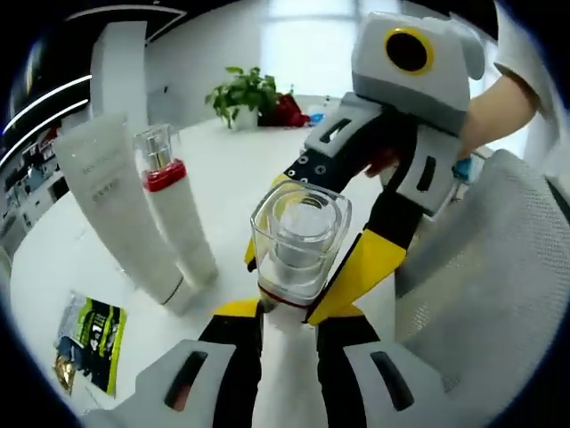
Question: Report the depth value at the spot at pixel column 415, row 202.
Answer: 7.1cm

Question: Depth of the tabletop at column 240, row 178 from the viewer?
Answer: 40.4cm

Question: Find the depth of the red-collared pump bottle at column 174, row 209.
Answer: 13.5cm

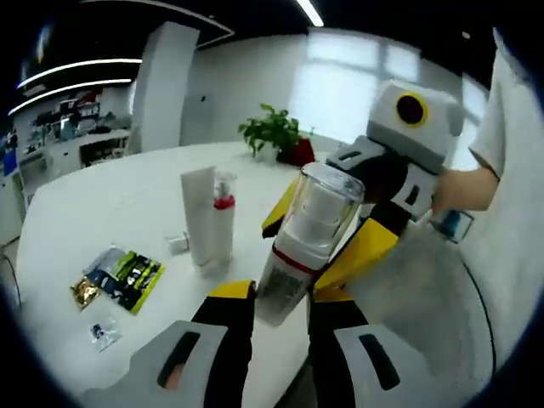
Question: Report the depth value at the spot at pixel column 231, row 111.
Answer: 272.4cm

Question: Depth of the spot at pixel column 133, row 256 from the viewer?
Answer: 26.3cm

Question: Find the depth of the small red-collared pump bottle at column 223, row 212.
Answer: 27.5cm

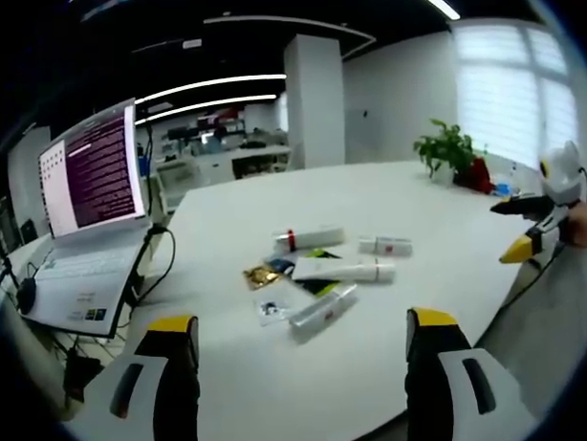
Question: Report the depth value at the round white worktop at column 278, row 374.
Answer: 20.4cm

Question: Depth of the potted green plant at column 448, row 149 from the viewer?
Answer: 76.3cm

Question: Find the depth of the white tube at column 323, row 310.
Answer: 26.9cm

